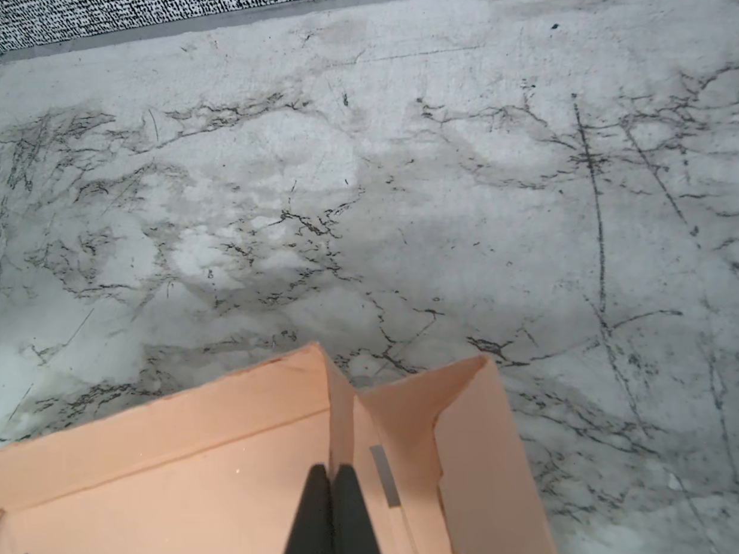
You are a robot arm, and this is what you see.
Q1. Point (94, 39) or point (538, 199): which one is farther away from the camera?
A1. point (94, 39)

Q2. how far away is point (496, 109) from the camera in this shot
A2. 20.9 cm

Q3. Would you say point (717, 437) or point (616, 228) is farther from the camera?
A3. point (616, 228)

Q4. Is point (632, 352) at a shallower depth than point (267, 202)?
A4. yes

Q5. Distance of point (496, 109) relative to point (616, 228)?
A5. 7.9 cm

